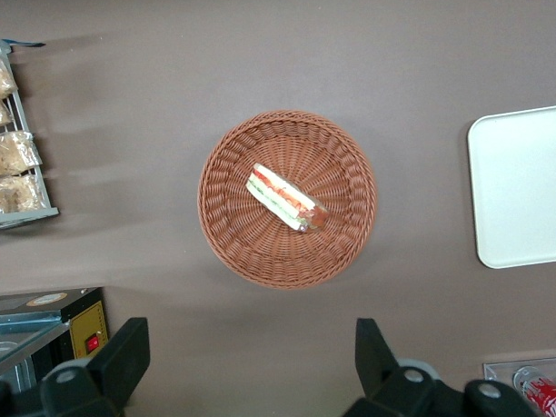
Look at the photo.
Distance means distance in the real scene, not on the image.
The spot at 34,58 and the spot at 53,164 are 0.190 m apart.
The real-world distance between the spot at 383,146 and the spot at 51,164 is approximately 0.606 m.
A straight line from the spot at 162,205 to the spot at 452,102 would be 0.543 m long.
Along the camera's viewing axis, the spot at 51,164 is 0.653 m out.
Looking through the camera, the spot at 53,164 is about 0.653 m away.
